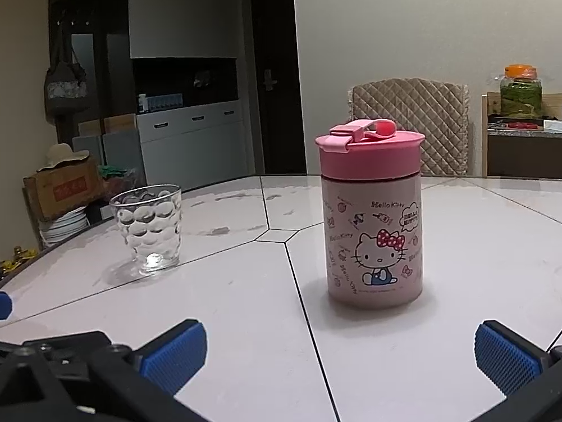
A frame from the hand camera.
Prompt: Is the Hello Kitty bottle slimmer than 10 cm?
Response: yep

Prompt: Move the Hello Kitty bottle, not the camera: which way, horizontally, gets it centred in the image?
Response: left

